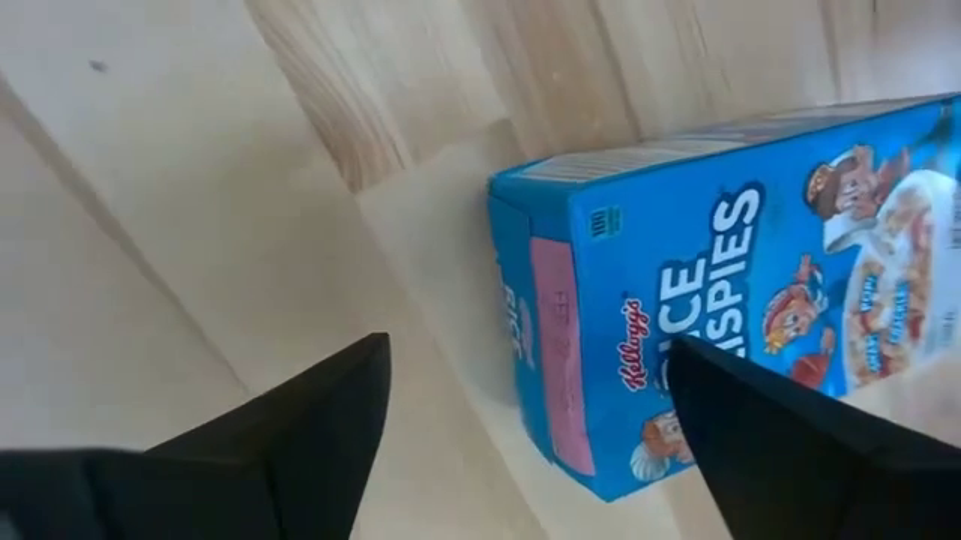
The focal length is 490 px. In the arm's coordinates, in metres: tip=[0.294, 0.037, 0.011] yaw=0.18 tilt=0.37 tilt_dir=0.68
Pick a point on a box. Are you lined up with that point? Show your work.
Box: pixel (756, 234)
Spot straight below the gripper: (534, 356)
Offset right in the picture: about 0.044 m
Offset up in the picture: about 0.028 m
Picture right, in the arm's axes = (cos(yaw), sin(yaw)) = (cos(0.18), sin(0.18)) = (0.984, 0.179)
Picture up, in the arm's axes = (-sin(yaw), cos(yaw)) = (-0.179, 0.984)
Move = offset right * picture right + offset up * picture up = 0.044 * (0.984, 0.179) + 0.028 * (-0.179, 0.984) = (0.038, 0.035) m
Target = tip + move = (0.294, 0.037) + (0.038, 0.035) = (0.332, 0.072) m
Distance to move = sqrt(0.038^2 + 0.035^2) = 0.052 m
Lined up (within 0.02 m)? 0.052 >= 0.02, so no
